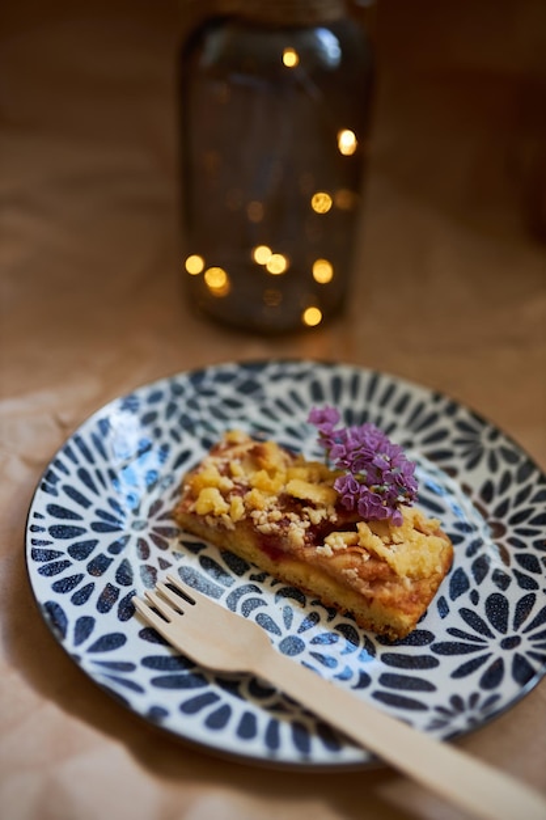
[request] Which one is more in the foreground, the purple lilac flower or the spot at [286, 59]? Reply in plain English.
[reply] In the depth comparison of the purple lilac flower and the spot at [286, 59], the closer one is the purple lilac flower.
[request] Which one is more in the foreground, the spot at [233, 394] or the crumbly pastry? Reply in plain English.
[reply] In the depth comparison of the spot at [233, 394] and the crumbly pastry, the closer one is the crumbly pastry.
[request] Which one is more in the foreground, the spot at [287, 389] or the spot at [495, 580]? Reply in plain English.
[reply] In the depth comparison of the spot at [287, 389] and the spot at [495, 580], the closer one is the spot at [495, 580].
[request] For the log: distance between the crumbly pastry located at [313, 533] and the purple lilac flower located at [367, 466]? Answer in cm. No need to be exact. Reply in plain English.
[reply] The distance from the crumbly pastry located at [313, 533] to the purple lilac flower located at [367, 466] is 3 cm.
